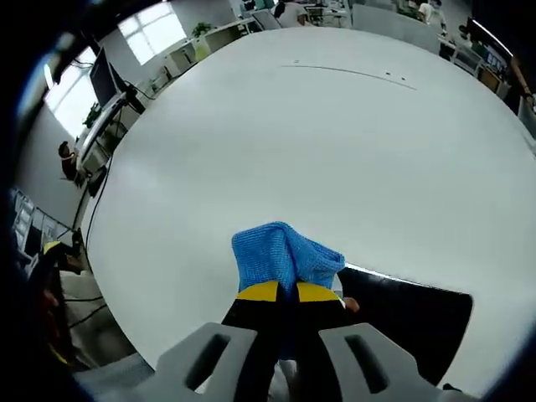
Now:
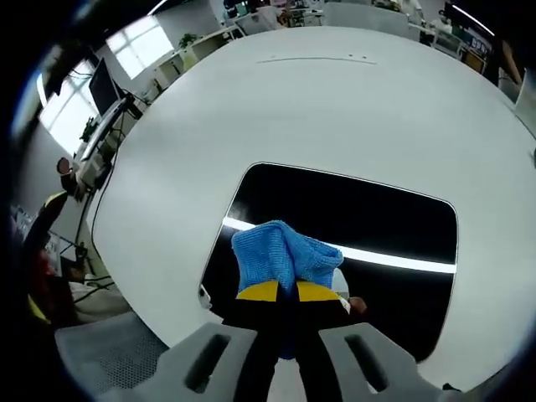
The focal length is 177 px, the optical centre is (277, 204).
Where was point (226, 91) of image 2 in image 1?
[237, 105]
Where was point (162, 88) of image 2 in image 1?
[172, 76]
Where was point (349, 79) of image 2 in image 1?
[393, 113]
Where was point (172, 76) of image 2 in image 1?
[182, 65]
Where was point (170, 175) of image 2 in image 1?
[166, 221]
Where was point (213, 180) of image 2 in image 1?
[220, 251]
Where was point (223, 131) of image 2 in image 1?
[231, 174]
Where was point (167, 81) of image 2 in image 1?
[177, 70]
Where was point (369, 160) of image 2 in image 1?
[409, 253]
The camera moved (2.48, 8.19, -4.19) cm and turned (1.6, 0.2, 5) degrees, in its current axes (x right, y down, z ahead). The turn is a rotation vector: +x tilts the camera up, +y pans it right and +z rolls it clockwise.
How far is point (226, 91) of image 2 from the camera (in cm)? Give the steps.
In image 1: (237, 105)
Lens distortion: too large to triangulate
Depth: about 29.3 cm
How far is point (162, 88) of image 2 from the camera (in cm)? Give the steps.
In image 1: (172, 76)
Lens distortion: too large to triangulate
Depth: about 286.8 cm
